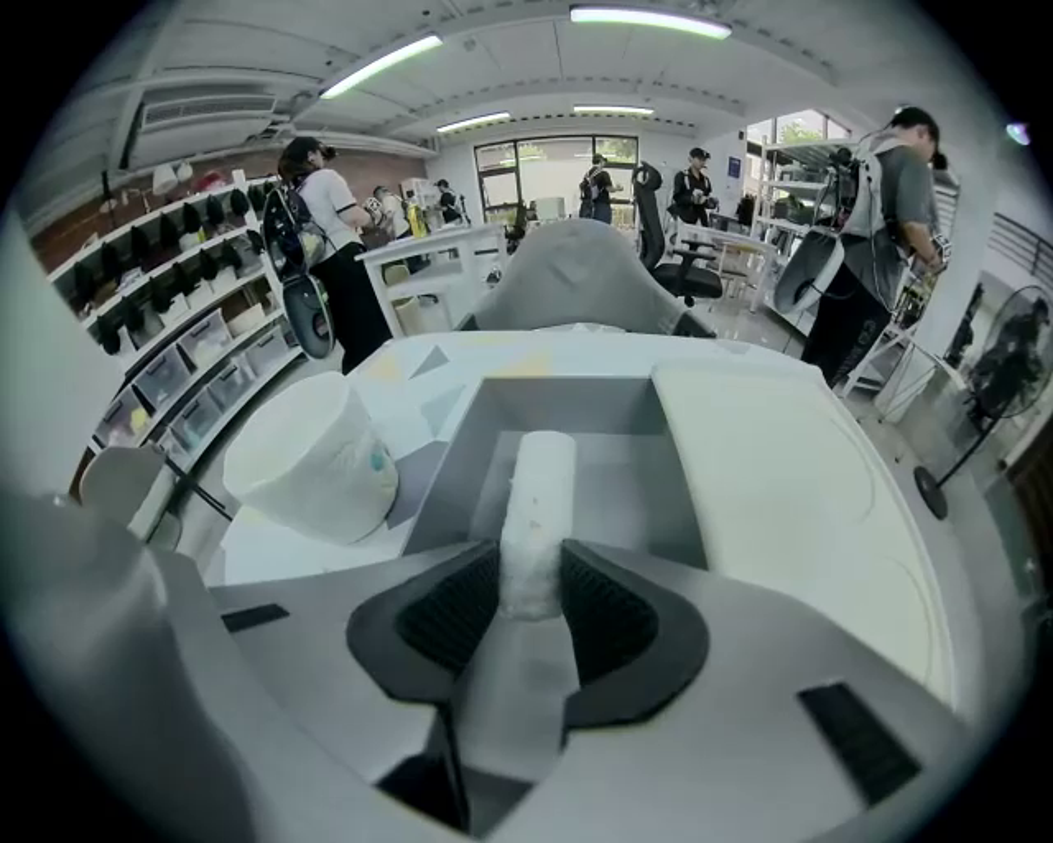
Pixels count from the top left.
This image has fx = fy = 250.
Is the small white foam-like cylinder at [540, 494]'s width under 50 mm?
Yes
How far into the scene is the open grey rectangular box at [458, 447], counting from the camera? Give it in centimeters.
Relative to the camera, the open grey rectangular box at [458, 447] sits at a depth of 15.4 cm.
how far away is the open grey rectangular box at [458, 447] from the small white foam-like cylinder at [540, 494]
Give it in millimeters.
The straight-line distance between the small white foam-like cylinder at [540, 494] and the open grey rectangular box at [458, 447] is 67 mm.
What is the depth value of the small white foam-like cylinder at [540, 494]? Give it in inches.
From the lens, the small white foam-like cylinder at [540, 494] is about 4.5 in away.
